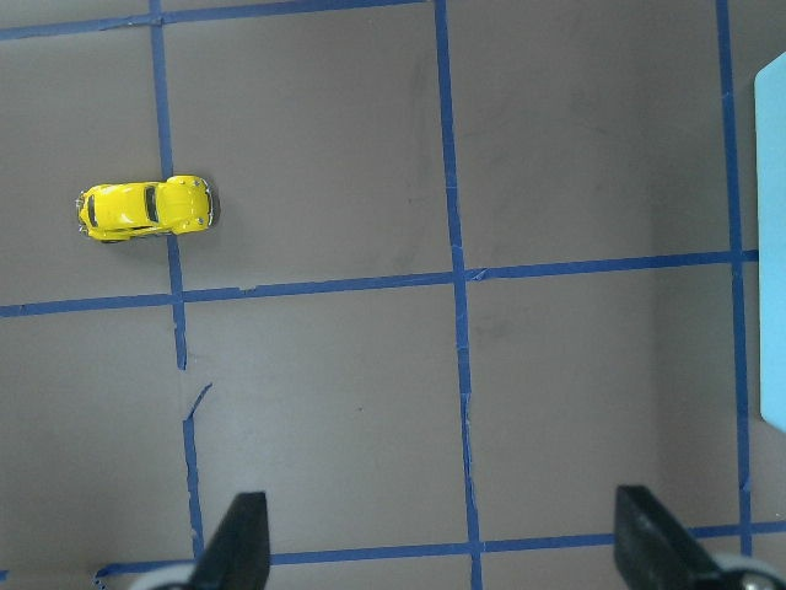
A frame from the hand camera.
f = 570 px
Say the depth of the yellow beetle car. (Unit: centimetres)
45.8 cm.
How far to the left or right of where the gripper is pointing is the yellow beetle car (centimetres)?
Left 22.3 cm.
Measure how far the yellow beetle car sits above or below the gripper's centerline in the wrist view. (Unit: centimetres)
Up 9.9 cm.
